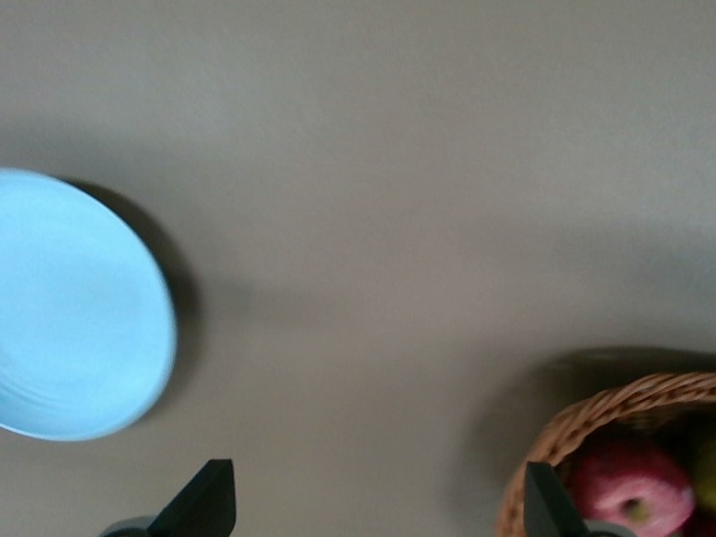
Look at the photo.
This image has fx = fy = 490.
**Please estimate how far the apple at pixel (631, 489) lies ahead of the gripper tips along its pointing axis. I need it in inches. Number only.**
5.1

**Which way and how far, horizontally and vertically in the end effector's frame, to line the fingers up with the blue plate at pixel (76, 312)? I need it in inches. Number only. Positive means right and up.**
(-9.5, 1.5)

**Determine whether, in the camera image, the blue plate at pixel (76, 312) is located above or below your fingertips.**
above

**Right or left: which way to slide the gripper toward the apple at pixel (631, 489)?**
right

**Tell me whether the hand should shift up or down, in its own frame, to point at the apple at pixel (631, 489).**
down

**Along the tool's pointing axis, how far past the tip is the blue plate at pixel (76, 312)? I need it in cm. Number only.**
20.6

